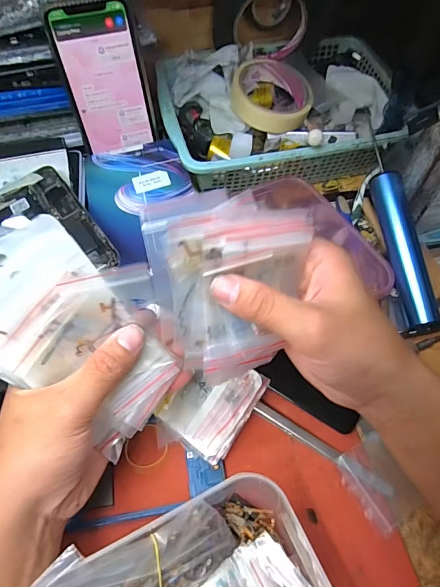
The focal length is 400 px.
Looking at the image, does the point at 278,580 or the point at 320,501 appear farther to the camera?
the point at 320,501

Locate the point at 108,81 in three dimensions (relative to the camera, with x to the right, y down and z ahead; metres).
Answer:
(-0.103, -0.197, 0.372)

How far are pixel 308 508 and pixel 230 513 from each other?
0.064 meters

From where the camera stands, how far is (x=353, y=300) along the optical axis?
0.230m

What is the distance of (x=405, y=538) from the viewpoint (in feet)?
0.991

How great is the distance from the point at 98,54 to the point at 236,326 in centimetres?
28.3

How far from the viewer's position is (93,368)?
242 millimetres

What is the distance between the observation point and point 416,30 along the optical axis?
2.030 feet

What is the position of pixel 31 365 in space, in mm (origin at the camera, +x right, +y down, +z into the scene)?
(-111, 42, 236)

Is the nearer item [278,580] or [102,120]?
[278,580]

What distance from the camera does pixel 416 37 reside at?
2.044 feet

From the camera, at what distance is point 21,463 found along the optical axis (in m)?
0.220

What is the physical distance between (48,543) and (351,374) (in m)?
0.206

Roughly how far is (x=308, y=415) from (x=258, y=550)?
111 mm

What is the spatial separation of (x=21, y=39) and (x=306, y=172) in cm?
29.9

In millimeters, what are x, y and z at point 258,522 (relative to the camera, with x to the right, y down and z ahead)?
(28, 165, 288)

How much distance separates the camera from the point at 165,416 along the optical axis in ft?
1.073

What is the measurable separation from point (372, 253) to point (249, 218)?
0.227 metres

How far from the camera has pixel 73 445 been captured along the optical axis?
0.224 meters

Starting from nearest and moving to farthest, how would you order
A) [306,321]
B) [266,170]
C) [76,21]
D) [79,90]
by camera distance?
1. [306,321]
2. [76,21]
3. [79,90]
4. [266,170]

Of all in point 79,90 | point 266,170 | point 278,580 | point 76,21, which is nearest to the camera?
point 278,580

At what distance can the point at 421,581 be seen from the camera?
28.9cm

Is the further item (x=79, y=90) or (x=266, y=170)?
(x=266, y=170)
